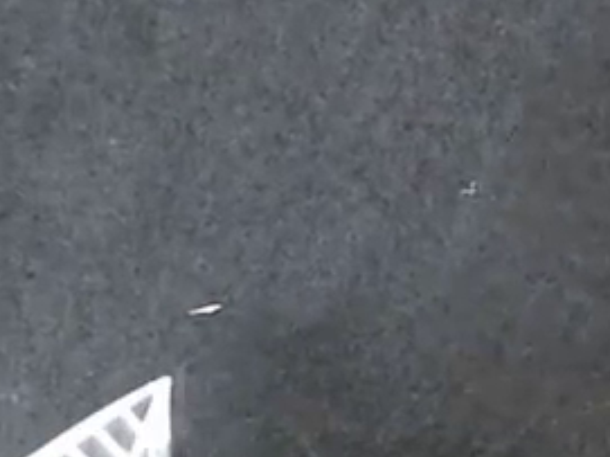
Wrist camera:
depth of the spot at pixel 325,289
(A) 258mm
(B) 152mm
Answer:
(B)
What's the range from the camera to the spot at pixel 406,228?
(A) 57mm
(B) 94mm
(C) 35mm
(D) 155mm
Answer:
(D)
Depth estimate for the spot at pixel 498,7, please.
(A) 158mm
(B) 339mm
Answer:
(A)
